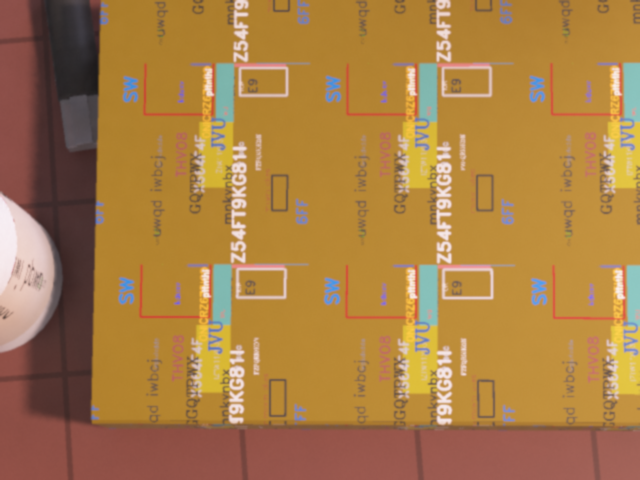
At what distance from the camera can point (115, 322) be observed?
0.530m

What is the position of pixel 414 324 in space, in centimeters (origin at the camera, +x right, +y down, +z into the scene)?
(2.6, 2.4, 52.7)

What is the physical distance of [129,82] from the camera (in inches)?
21.24

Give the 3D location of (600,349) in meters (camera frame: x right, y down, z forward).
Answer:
(0.078, 0.031, 0.525)

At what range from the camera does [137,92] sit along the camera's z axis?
539 millimetres

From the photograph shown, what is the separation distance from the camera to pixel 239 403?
0.526m

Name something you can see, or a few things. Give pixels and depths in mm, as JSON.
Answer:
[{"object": "plug", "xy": [75, 70], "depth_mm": 563}]

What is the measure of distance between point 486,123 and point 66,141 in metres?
0.127

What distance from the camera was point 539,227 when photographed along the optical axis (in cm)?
53.0

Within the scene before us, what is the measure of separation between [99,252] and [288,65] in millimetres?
76

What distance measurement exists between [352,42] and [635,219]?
0.095 meters

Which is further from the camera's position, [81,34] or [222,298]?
[81,34]

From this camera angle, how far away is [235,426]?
1.779 feet

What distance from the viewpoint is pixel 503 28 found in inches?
21.19

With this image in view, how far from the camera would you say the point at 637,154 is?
53.2 centimetres

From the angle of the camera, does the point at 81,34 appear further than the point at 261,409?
Yes

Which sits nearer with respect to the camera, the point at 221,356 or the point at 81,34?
the point at 221,356

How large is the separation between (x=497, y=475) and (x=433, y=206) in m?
0.085
